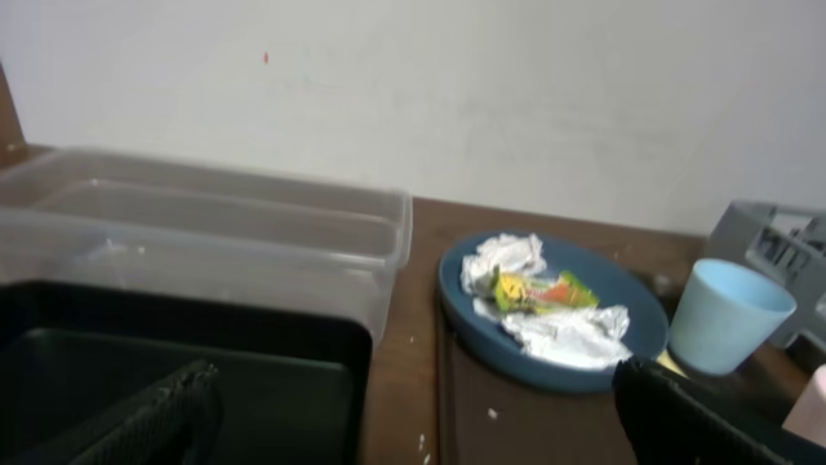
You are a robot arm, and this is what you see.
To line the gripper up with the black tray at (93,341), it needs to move 245 millimetres to the left.
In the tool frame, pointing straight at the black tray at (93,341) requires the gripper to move down.
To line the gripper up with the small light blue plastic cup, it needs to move 261 millimetres to the right.
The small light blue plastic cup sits 337 millimetres from the camera.
